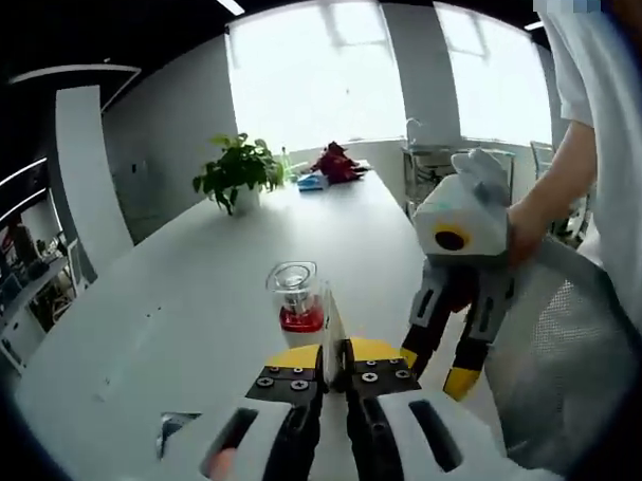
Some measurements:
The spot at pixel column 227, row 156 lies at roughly 80.9 cm from the camera.
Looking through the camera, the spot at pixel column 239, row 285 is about 45.2 cm away.
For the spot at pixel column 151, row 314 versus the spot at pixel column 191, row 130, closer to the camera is the spot at pixel column 151, row 314.
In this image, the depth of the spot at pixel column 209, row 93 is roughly 191.4 cm.
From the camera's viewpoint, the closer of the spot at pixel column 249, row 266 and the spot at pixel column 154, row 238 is the spot at pixel column 249, row 266.
